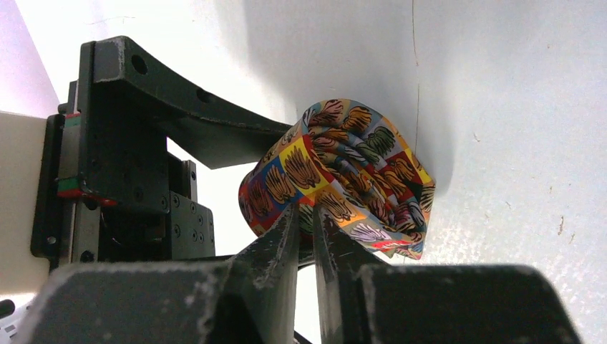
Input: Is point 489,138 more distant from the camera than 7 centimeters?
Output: yep
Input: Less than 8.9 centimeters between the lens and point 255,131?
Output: nope
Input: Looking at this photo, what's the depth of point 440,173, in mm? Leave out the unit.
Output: 165
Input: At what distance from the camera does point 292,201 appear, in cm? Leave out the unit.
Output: 15.1
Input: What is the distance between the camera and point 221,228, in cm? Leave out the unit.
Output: 36.2
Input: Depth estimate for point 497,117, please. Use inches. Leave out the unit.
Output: 5.4
